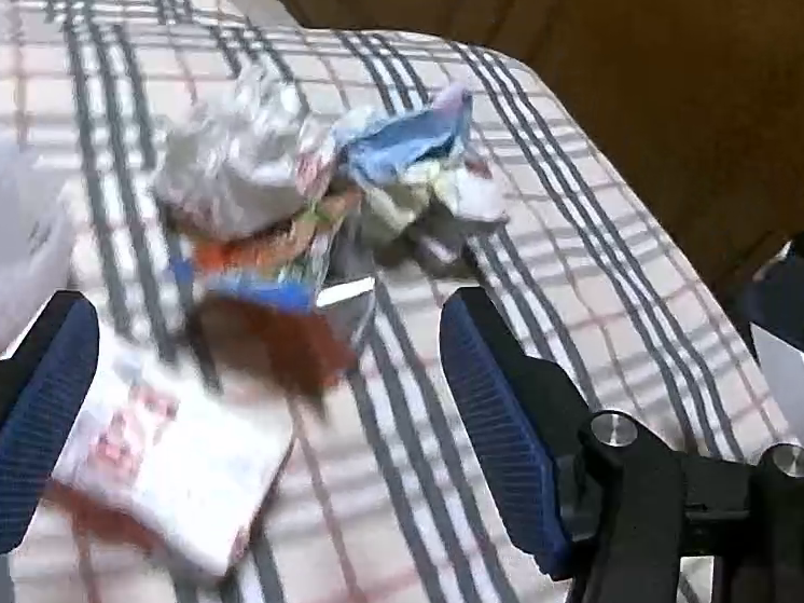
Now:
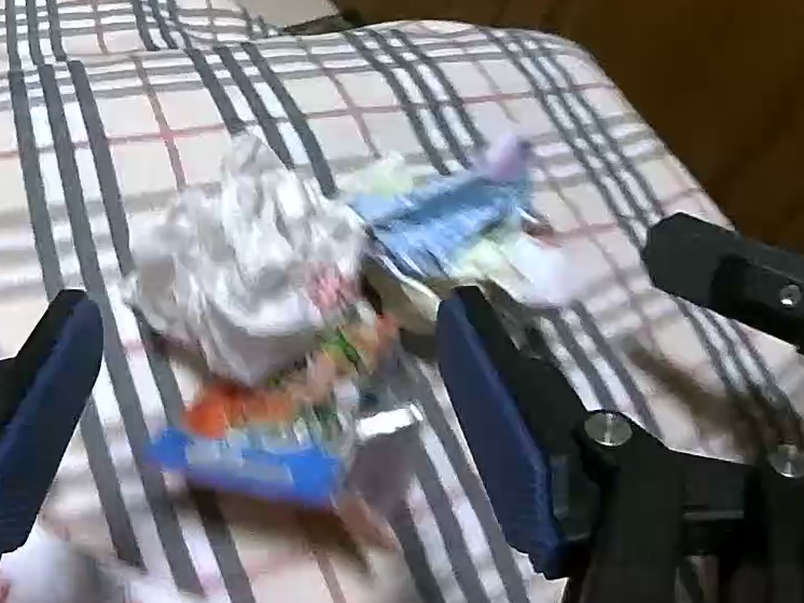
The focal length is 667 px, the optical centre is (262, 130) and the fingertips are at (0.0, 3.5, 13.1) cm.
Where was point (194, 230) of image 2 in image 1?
[215, 117]
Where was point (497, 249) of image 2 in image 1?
[442, 171]
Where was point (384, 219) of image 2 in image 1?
[355, 141]
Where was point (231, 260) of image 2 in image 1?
[245, 129]
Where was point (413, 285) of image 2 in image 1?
[375, 194]
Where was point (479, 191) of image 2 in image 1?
[429, 123]
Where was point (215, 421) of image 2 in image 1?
[215, 264]
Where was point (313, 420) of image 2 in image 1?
[292, 267]
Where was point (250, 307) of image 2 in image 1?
[254, 165]
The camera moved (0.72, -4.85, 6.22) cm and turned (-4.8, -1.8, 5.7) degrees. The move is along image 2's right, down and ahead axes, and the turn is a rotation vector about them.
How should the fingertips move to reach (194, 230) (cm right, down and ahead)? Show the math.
Match in image 1: (215, 117)
Lens distortion: small
With the camera's turn undone = (215, 117) rotated by (4.8, 1.8, -5.7) degrees = (232, 65)
Shift in y = 65 - 230 = -165 px
Pixels from centre = 65 - 130 = -65 px
Depth = (focal length * move down - pixels from centre * move ahead) / shift = (667 * (-4.85) - (-65) * 6.22) / (-165) = (-3234.95 - (-404.3)) / (-165) = -2830.65 / (-165) = 17.2 cm
Right of the camera = (x - centre x) * depth / focal length = (194 - 262) * 17.2 / 667 = -1.8 cm
Down from the camera = (y - centre y) * depth / focal length = (230 - 130) * 17.2 / 667 = 2.6 cm
Offset = (right, down, depth) - fingertips = (-1.8, 2.6, 17.2) - (0.0, 3.5, 13.1) = (-1.8, -0.9, 4.1) cm
Would the fingertips close on that exact spot? no
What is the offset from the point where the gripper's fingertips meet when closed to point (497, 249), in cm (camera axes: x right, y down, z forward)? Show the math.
Match in image 1: (442, 171)
Lens distortion: small
With the camera's turn undone = (442, 171) rotated by (4.8, 1.8, -5.7) degrees = (465, 96)
Shift in y = 96 - 249 = -153 px
Pixels from centre = 96 - 130 = -34 px
Depth = (focal length * move down - pixels from centre * move ahead) / shift = (667 * (-4.85) - (-34) * 6.22) / (-153) = (-3234.95 - (-211.48)) / (-153) = -3023.47 / (-153) = 19.8 cm
Right of the camera: about 7.4 cm
Down from the camera: about 3.7 cm
Offset = (right, down, depth) - fingertips = (7.4, 3.7, 19.8) - (0.0, 3.5, 13.1) = (7.4, 0.2, 6.7) cm
Would the fingertips close on that exact spot? no
